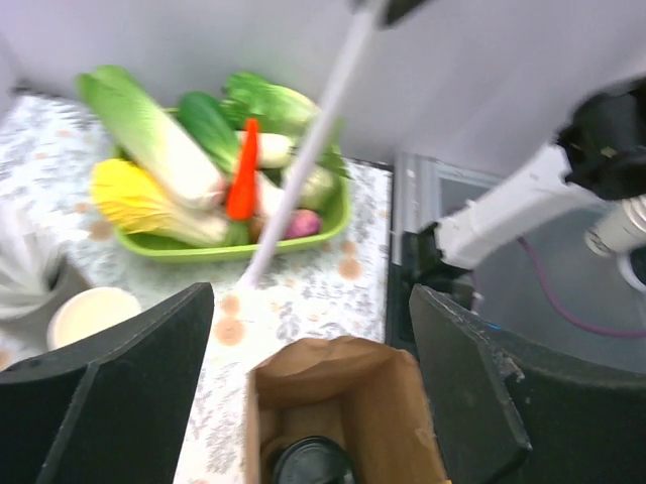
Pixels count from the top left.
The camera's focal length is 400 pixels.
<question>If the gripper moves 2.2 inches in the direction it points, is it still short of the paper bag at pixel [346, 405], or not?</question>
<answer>Yep</answer>
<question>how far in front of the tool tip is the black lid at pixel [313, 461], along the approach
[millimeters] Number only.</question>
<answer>6</answer>
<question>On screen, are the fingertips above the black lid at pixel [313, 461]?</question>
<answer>Yep</answer>
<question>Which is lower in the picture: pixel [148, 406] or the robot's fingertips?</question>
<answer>Pixel [148, 406]</answer>
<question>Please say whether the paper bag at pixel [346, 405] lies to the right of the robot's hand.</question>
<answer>Yep</answer>
